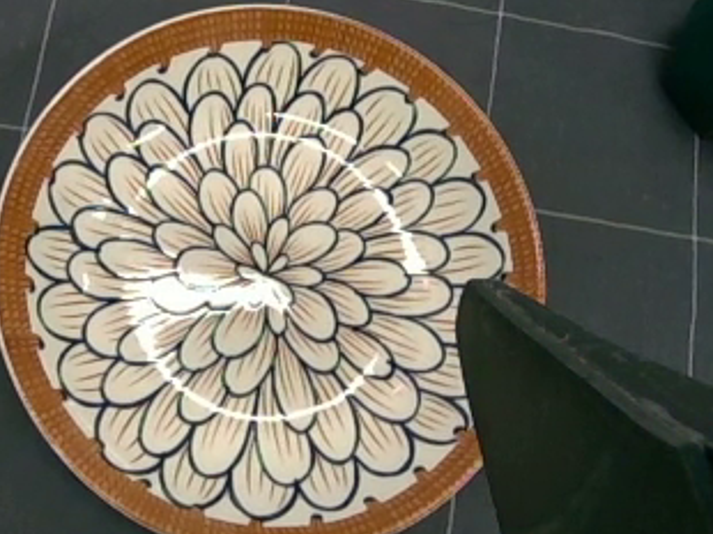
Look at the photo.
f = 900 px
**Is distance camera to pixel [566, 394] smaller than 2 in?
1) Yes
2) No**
2)

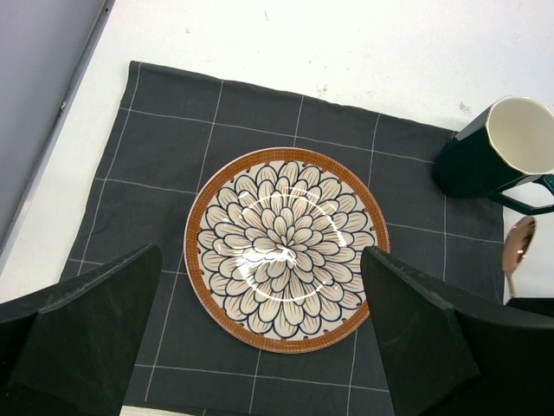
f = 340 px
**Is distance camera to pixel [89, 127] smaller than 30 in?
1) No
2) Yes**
2)

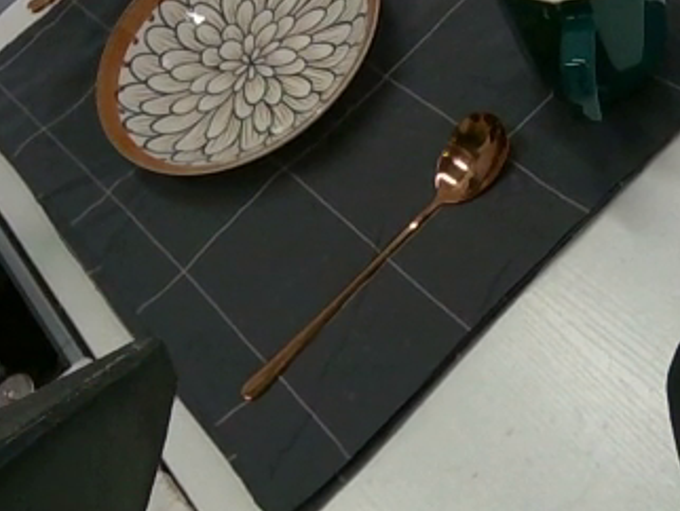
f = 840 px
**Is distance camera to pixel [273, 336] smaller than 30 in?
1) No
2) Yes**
2)

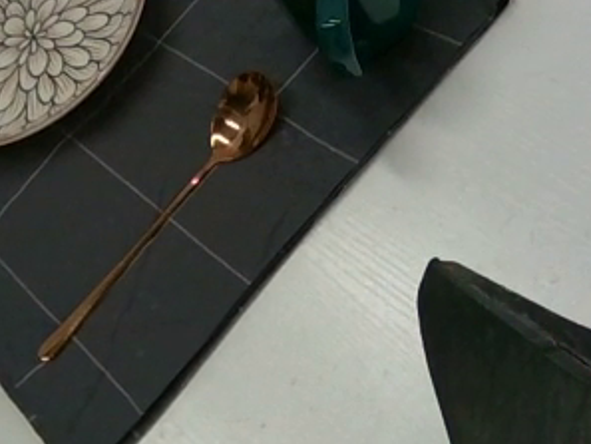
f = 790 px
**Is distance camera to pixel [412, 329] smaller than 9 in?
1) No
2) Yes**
1)

